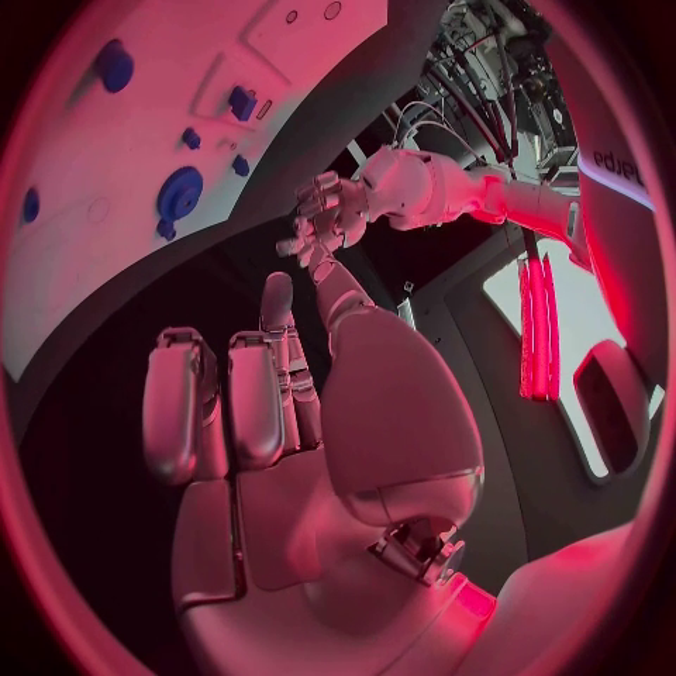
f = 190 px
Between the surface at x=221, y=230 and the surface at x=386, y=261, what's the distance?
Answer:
About 2.87 meters.
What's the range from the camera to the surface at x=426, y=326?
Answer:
About 2.31 meters.
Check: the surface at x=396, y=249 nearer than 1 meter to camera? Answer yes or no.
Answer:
No.
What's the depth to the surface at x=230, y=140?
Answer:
About 0.16 meters.
